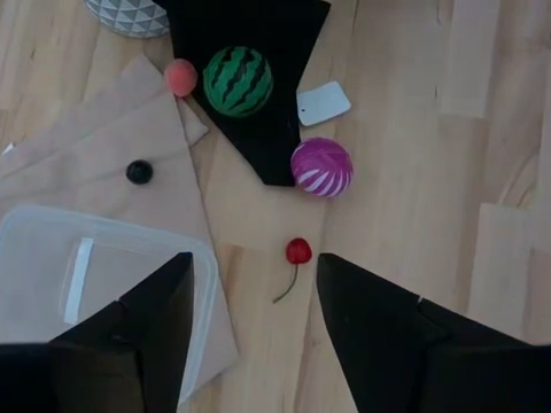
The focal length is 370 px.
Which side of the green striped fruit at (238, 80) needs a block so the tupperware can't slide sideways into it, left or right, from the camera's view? Left
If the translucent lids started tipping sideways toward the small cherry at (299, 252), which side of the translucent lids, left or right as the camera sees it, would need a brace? Right
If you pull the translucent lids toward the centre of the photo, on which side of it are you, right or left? Right
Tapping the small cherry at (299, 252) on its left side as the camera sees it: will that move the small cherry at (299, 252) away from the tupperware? Yes
